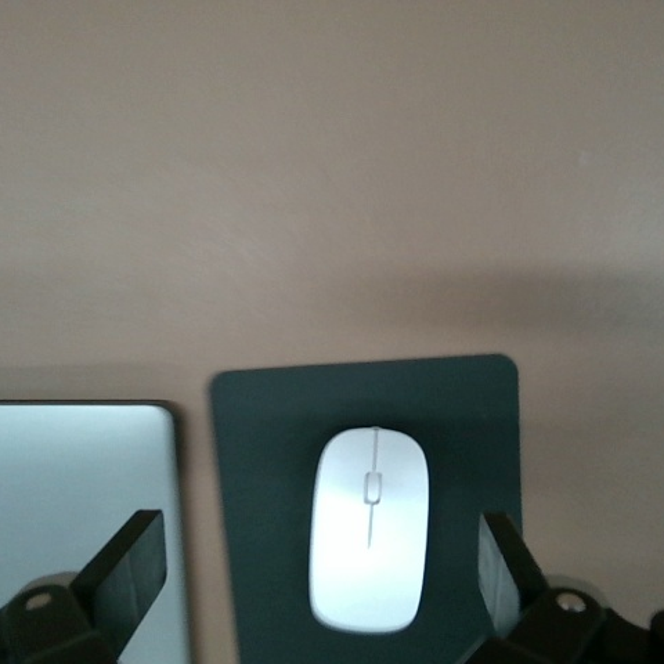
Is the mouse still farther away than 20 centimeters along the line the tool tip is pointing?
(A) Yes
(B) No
(B)

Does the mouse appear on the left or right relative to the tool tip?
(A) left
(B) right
(B)

